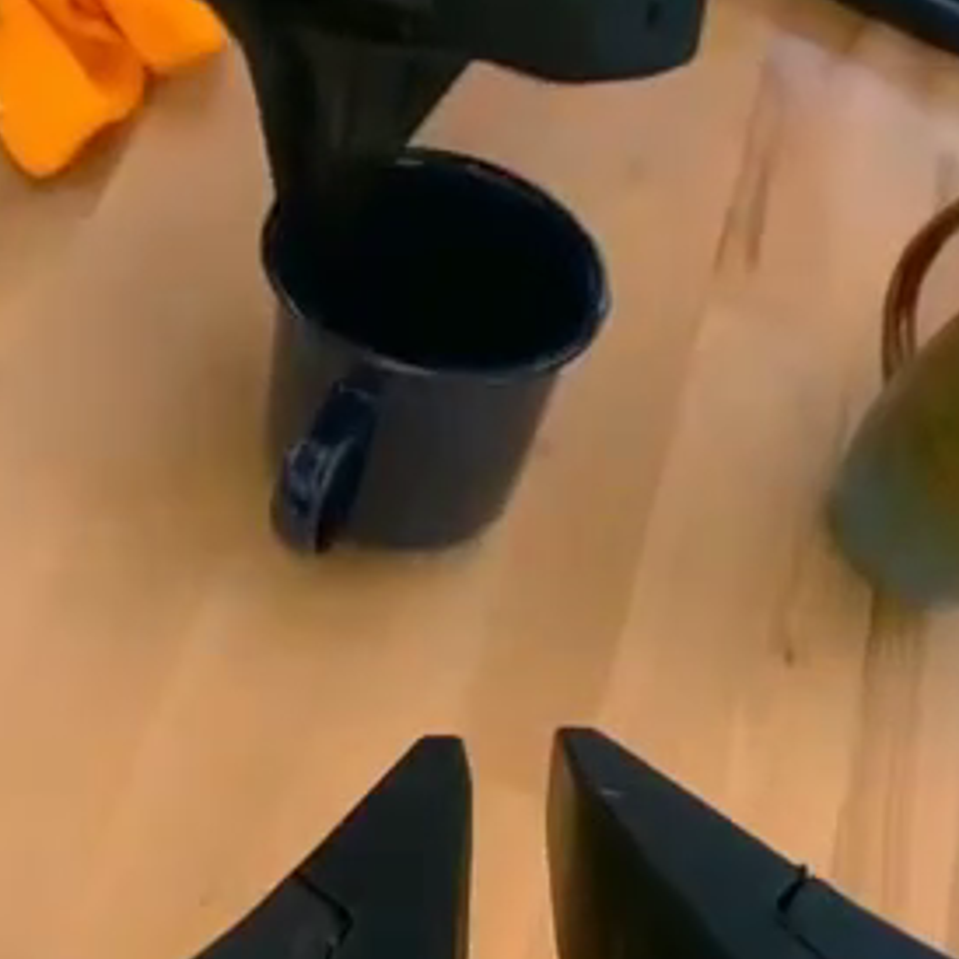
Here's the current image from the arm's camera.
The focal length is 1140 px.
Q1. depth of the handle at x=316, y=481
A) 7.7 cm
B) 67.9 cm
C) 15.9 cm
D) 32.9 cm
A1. D

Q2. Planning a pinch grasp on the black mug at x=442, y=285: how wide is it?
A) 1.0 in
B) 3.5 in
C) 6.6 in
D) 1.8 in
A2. B

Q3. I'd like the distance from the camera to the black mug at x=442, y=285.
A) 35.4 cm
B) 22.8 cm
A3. A

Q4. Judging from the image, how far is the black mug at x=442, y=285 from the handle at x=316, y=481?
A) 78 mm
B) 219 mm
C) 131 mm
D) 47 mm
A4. A

